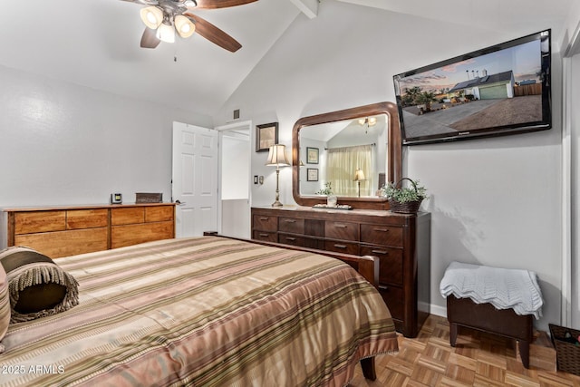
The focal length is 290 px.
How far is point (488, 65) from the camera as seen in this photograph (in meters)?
2.29

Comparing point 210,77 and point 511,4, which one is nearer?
point 511,4

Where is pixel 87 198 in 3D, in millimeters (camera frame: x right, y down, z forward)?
(-2469, 66, 3574)

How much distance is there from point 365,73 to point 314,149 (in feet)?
3.28

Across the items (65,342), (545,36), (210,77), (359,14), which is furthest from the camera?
(210,77)

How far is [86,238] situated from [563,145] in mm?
4443

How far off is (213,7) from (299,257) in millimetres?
1962

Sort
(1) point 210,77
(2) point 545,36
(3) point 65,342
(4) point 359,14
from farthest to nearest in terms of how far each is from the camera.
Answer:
1. (1) point 210,77
2. (4) point 359,14
3. (2) point 545,36
4. (3) point 65,342

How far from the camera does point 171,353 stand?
2.48 ft

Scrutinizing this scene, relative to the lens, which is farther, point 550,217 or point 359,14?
point 359,14

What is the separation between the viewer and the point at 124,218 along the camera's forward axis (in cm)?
352

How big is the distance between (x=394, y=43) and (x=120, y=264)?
10.1 feet

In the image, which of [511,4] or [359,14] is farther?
[359,14]

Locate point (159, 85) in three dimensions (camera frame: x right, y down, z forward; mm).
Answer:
(-1774, -1471, 4000)

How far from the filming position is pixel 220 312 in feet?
3.12

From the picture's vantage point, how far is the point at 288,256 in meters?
1.64

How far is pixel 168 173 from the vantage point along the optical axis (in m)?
4.37

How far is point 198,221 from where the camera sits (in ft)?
14.9

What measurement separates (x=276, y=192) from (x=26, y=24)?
2962mm

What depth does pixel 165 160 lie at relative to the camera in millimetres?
4340

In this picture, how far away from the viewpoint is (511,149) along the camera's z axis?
2.39m

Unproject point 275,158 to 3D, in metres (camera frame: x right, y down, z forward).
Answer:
(-0.18, -0.44, 3.66)

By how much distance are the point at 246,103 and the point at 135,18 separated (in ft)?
5.63
